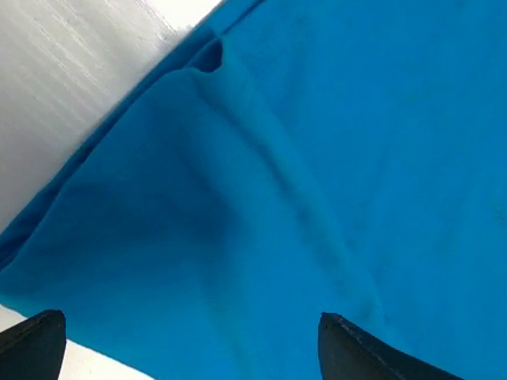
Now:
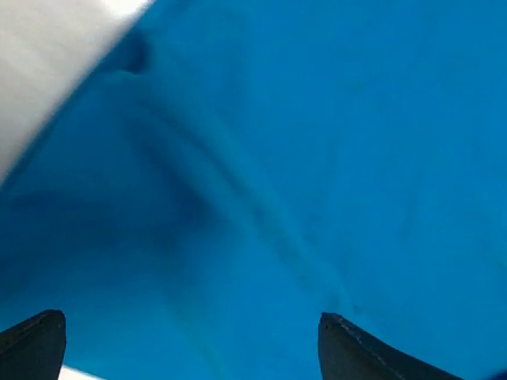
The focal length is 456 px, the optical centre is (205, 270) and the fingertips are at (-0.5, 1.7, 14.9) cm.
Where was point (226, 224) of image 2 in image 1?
[268, 225]
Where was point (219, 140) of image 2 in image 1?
[273, 142]
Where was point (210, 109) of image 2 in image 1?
[269, 111]
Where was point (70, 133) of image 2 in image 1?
[132, 126]
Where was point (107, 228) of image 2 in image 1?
[153, 222]
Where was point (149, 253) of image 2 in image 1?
[190, 248]
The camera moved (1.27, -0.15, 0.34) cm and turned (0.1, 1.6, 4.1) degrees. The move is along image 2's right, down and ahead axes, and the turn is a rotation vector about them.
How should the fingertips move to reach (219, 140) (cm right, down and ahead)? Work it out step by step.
Match in image 1: (273, 142)
Lens distortion: small
Corrected for the turn = (273, 142) rotated by (-0.1, -1.6, -4.1) degrees = (251, 139)
Shift in x = 251 − 219 = 32 px
Pixels from centre = 251 − 205 = 46 px
Depth = (focal length × move right − pixels from centre × move ahead) ÷ shift = (456 × 1.27 − 46 × 0.34) ÷ 32 = (579.12 − 15.64) ÷ 32 = 563.48 ÷ 32 = 17.6 cm
Right of the camera = (x − centre x) × depth ÷ focal length = (219 − 205) × 17.6 ÷ 456 = 0.5 cm
Down from the camera = (y − centre y) × depth ÷ focal length = (140 − 270) × 17.6 ÷ 456 = -5.0 cm
Offset = (right, down, depth) − fingertips = (0.5, -5.0, 17.6) − (-0.5, 1.7, 14.9) = (1.0, -6.7, 2.7) cm
Between the fingers? no
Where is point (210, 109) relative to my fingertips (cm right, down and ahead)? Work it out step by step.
Match in image 1: (269, 111)
Lens distortion: small
Corrected for the turn = (269, 111) rotated by (-0.1, -1.6, -4.1) degrees = (245, 109)
Shift in x = 245 − 210 = 35 px
Pixels from centre = 245 − 205 = 40 px
Depth = (focal length × move right − pixels from centre × move ahead) ÷ shift = (456 × 1.27 − 40 × 0.34) ÷ 35 = (579.12 − 13.6) ÷ 35 = 565.52 ÷ 35 = 16.2 cm
Right of the camera = (x − centre x) × depth ÷ focal length = (210 − 205) × 16.2 ÷ 456 = 0.2 cm
Down from the camera = (y − centre y) × depth ÷ focal length = (109 − 270) × 16.2 ÷ 456 = -5.7 cm
Offset = (right, down, depth) − fingertips = (0.2, -5.7, 16.2) − (-0.5, 1.7, 14.9) = (0.7, -7.4, 1.3) cm
Between the fingers? no
